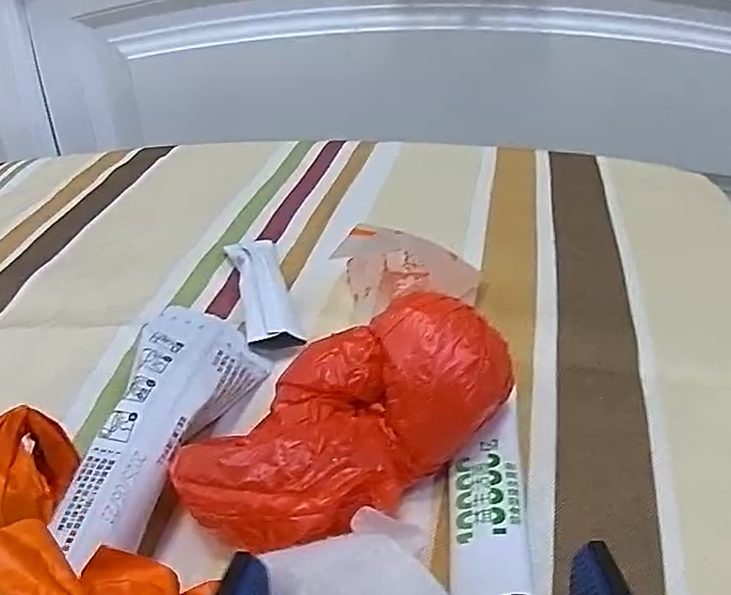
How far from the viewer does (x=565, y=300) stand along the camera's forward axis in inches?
9.93

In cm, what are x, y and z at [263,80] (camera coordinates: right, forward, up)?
(-8.7, 52.7, 18.4)

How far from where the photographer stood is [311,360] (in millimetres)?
173

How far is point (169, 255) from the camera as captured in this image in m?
0.31

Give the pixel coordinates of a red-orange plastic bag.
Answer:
(365, 421)

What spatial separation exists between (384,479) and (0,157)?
23.44 inches

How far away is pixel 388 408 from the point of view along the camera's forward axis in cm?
16.5

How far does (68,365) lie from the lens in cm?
24.4

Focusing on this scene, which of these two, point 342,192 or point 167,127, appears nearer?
point 342,192

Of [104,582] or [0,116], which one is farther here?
[0,116]

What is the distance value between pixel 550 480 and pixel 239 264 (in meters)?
0.17

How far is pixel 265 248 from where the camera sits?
29.6 centimetres

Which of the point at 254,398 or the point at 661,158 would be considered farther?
the point at 661,158

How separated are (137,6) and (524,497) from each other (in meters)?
0.51

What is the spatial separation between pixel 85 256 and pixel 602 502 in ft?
0.91

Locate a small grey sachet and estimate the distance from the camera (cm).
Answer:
(264, 299), 24.6 cm

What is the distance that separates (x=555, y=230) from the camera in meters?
0.30

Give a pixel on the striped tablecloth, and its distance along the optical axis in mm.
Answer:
(634, 369), 215 mm

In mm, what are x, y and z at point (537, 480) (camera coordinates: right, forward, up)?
(49, 178, -52)

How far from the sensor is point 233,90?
53.6 cm
